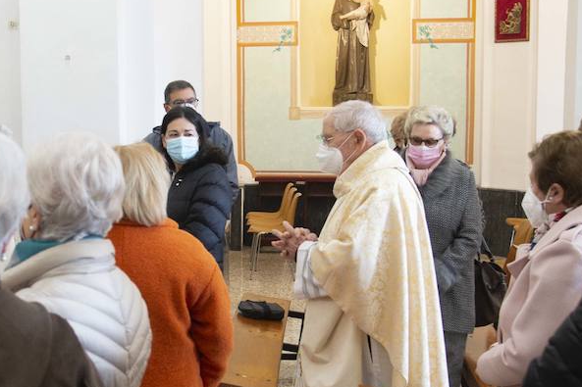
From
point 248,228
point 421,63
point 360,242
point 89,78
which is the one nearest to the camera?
point 360,242

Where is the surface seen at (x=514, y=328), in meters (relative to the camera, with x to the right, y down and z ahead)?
(0.56, 0.35, 2.48)

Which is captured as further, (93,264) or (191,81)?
(191,81)

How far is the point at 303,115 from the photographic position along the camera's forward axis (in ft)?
44.9

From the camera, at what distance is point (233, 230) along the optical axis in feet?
40.7

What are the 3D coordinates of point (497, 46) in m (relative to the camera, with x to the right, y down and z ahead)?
(2.56, -1.85, 12.45)

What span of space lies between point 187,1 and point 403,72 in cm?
700

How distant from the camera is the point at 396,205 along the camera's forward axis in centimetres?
332

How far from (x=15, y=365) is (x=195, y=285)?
1.19m

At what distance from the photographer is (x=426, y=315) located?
11.2ft

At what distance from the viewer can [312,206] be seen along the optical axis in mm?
13089

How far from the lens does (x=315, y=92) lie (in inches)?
544

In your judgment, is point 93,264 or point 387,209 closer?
point 93,264

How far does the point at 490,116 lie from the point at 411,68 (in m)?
1.46

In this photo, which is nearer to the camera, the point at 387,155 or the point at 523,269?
the point at 523,269

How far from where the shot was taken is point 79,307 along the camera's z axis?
6.27 ft

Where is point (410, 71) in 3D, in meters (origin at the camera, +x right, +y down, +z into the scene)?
(1.65, -1.72, 13.67)

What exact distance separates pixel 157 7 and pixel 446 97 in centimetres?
741

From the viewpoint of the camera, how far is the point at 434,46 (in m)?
13.6

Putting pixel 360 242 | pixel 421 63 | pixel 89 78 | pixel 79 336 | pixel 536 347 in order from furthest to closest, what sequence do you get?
pixel 421 63
pixel 89 78
pixel 360 242
pixel 536 347
pixel 79 336

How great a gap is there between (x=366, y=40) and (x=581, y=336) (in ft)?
40.1

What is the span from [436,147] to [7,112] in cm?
364

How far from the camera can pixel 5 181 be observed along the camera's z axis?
1506 mm
